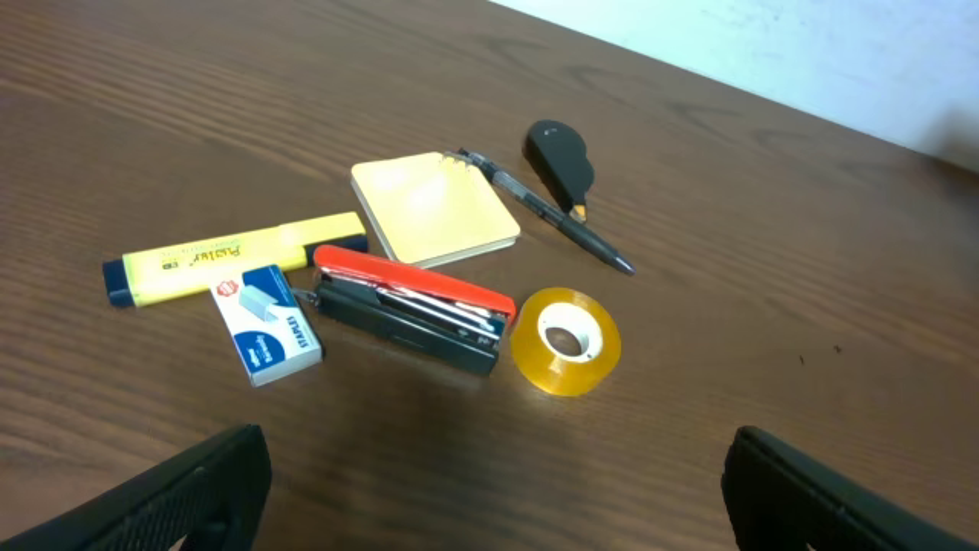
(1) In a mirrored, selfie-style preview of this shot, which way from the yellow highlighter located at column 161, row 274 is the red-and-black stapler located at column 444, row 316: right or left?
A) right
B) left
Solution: B
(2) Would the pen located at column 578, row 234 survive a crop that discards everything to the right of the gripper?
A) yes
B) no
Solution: B
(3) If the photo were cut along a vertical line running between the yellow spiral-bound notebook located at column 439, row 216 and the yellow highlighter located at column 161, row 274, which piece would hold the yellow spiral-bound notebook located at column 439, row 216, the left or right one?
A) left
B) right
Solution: B
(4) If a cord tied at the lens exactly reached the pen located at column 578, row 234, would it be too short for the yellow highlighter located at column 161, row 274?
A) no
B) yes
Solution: A
